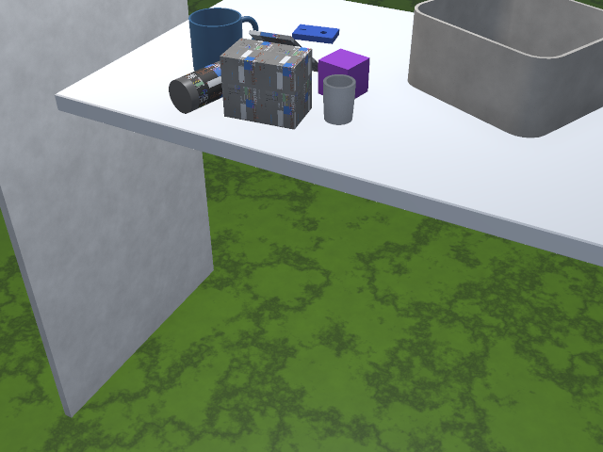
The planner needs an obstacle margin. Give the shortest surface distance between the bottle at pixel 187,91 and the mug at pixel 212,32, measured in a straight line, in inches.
1.0 inches.
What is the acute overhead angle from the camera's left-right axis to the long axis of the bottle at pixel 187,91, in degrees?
48 deg.
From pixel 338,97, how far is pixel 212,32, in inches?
10.1 inches.
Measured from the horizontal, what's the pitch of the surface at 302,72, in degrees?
90 deg.
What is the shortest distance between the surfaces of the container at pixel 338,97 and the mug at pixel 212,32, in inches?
8.0 inches.
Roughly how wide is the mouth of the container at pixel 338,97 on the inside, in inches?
1.5 inches.
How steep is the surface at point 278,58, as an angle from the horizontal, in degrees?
0 deg.
